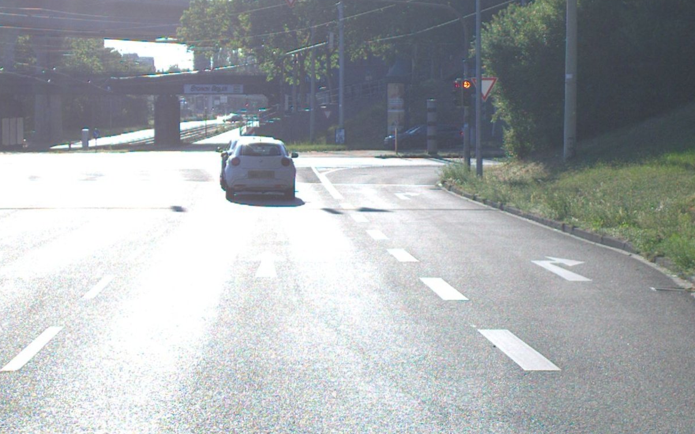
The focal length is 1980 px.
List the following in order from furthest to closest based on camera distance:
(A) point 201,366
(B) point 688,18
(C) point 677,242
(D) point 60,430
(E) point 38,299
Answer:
(B) point 688,18 → (C) point 677,242 → (E) point 38,299 → (A) point 201,366 → (D) point 60,430

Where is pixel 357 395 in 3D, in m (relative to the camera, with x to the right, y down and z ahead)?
(0.06, 1.05, 11.76)

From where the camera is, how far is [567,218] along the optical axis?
121 feet

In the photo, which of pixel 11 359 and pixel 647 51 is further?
pixel 647 51

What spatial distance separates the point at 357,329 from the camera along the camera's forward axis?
617 inches

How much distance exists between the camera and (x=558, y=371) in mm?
13062

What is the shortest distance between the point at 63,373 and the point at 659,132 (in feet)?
147

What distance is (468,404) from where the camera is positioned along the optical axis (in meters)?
11.3

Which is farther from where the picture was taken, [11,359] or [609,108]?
[609,108]

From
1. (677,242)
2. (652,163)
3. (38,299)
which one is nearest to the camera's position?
(38,299)

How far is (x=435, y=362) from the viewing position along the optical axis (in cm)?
1355

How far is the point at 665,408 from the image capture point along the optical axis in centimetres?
1123

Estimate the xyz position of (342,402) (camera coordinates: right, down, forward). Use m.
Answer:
(-0.03, 1.05, 11.33)

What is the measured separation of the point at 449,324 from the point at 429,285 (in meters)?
4.13

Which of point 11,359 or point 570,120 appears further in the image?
point 570,120

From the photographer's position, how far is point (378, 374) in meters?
12.7

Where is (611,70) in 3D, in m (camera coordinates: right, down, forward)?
(8.20, -4.55, 61.44)

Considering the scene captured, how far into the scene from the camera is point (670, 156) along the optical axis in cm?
4837

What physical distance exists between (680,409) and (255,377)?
2.75 metres

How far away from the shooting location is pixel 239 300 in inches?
724

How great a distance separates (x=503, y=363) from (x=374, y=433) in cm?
351

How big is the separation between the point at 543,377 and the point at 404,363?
1.09m

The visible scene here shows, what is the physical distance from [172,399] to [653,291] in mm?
9352
